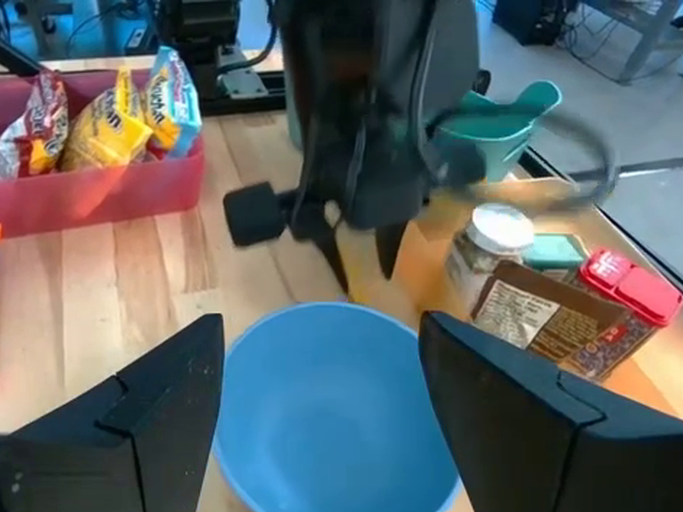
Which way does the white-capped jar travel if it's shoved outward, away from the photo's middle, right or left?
right

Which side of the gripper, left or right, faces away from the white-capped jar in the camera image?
left

